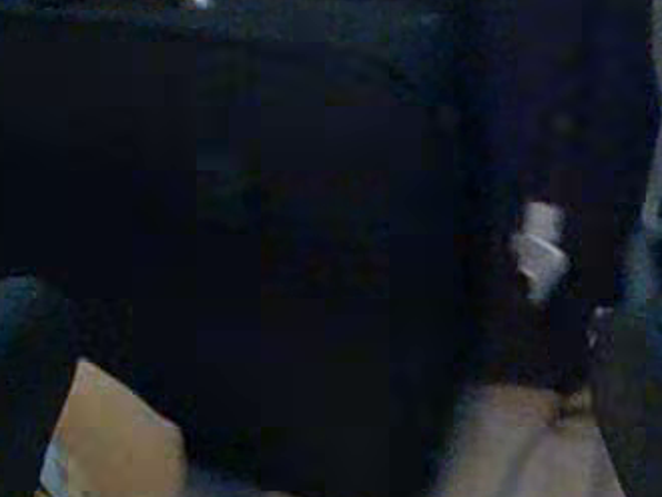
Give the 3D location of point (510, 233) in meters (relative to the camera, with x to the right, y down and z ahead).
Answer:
(0.205, -0.017, 0.960)

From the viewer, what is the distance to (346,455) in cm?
91.3

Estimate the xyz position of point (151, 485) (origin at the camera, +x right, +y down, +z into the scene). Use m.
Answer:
(-0.142, 0.188, 0.636)

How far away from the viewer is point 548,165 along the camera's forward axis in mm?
899

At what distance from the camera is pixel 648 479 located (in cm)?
9.2

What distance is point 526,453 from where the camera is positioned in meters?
1.05

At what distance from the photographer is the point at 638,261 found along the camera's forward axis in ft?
2.39

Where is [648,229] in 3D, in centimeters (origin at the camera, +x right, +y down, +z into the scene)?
(27.9, -1.7, 74.5)

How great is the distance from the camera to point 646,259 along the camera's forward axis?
727mm

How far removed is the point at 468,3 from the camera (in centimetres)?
84.9

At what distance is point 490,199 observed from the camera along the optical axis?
945mm

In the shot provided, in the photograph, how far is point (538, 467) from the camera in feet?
3.38
